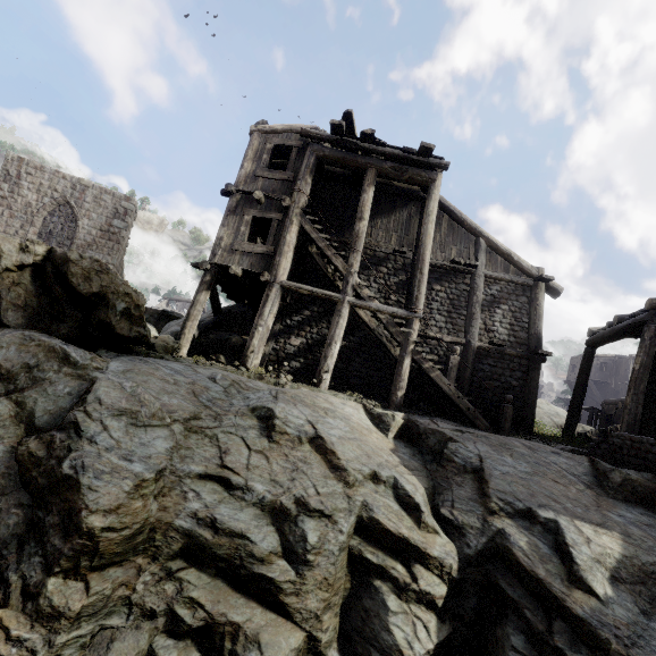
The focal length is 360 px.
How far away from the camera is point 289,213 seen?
12.3 metres

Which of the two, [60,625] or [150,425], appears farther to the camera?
[150,425]

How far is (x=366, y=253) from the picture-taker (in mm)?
14413

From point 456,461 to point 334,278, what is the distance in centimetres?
794

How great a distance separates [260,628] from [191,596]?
1.10 metres

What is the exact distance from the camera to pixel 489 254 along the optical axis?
47.4ft

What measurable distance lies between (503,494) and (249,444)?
519 cm

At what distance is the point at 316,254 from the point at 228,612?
449 inches

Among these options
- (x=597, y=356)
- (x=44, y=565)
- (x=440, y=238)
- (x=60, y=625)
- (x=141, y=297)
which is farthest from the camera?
(x=597, y=356)

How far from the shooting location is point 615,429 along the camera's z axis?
60.1ft

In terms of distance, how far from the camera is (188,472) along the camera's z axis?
5.90 metres

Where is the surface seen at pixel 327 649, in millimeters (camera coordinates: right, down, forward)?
(-5, 5102, 5733)

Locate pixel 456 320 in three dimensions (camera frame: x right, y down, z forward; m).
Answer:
(4.96, -0.29, 13.89)

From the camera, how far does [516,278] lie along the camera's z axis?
14133 millimetres

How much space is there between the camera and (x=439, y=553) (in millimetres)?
6505

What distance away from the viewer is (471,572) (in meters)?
6.70

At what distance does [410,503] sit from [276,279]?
25.1 feet

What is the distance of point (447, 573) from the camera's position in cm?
650

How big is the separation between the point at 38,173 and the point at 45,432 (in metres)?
20.2

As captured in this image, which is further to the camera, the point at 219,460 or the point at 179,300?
the point at 179,300

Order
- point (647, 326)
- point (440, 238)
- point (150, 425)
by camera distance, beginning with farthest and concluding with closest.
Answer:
point (440, 238)
point (647, 326)
point (150, 425)

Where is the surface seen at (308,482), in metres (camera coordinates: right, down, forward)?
(-0.35, 2.73, 6.39)

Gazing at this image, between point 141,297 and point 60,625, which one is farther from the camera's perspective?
point 141,297
